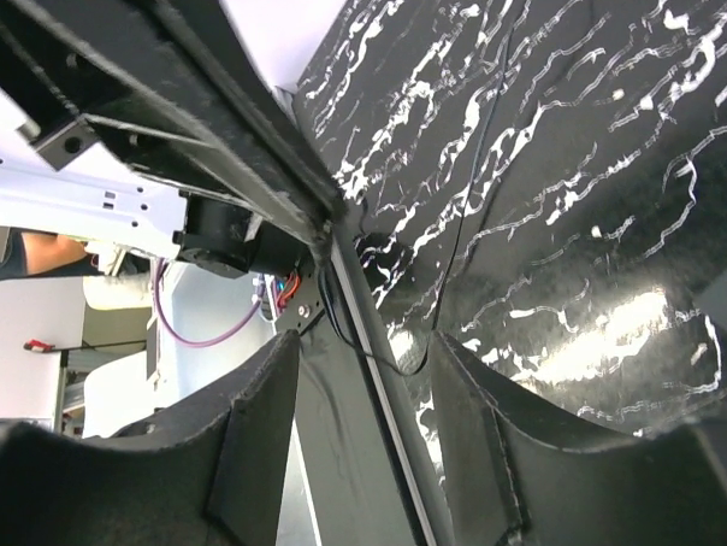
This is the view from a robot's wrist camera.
Input: how about point (465, 365), is it farther than 20 cm from the camera
Output: No.
Input: please estimate depth for point (19, 395)
(Unit: centimetres) Tell me briefly.
Output: Close to 198.2 cm.
Input: What's the depth of point (193, 332) in this frame in centimetres? Tell me briefly.
Output: Estimated at 81.7 cm.
Input: How far away does point (51, 10) sit from the point where this was shot in centimetres? Tell me briefly.
Output: 10.3 cm, roughly.
Input: For point (311, 75) and point (360, 74), which is farther from the camera? Answer in a sentence.
Output: It would be point (311, 75).
Input: Report the depth value at point (265, 230). (Unit: centimetres) Tell me briefly.
Output: Depth: 51.9 cm.
